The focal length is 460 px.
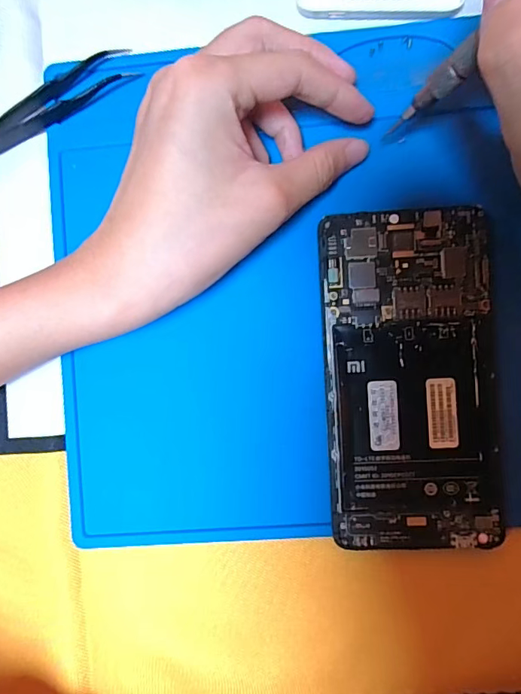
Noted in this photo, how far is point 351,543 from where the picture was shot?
0.20 meters

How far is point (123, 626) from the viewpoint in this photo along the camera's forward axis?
0.706 ft

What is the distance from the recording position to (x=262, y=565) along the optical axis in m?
0.21

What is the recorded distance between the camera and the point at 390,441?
7.97 inches

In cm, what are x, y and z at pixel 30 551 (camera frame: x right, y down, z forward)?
(-10.9, 9.7, 21.8)

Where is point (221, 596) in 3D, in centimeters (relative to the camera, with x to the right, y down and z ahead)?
(-1.8, 11.5, 21.2)

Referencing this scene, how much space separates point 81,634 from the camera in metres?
0.22

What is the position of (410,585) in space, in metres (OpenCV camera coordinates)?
(0.068, 0.108, 0.208)

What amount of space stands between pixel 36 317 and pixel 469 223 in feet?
0.59

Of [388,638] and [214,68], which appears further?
[388,638]

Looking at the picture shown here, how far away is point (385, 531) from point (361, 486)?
0.071 feet

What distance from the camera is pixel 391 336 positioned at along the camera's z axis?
20.3 centimetres

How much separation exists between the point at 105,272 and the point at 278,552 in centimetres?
14.6

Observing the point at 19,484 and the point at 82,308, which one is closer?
the point at 82,308

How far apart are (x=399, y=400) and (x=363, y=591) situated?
89mm

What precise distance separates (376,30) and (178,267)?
15.0cm

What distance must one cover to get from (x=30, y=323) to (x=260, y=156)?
11.8 cm

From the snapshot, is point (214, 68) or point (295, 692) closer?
point (214, 68)

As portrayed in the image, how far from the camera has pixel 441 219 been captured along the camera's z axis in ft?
0.66

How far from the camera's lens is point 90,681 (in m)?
0.21

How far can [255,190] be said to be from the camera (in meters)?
0.17
